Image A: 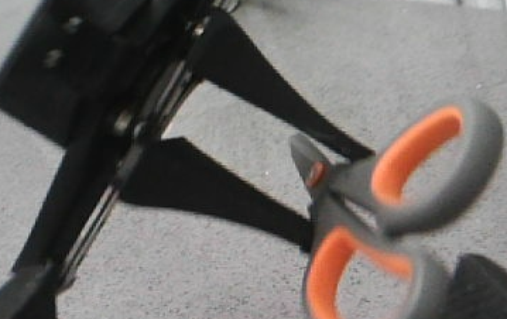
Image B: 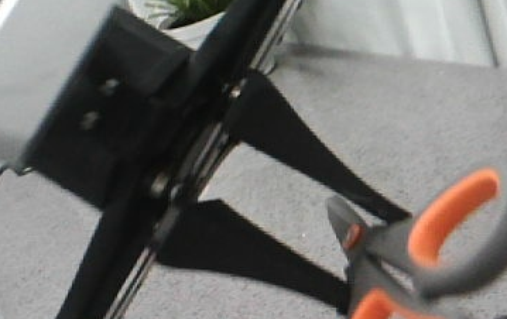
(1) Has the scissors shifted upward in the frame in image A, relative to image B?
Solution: yes
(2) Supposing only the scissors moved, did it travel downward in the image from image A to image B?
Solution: yes
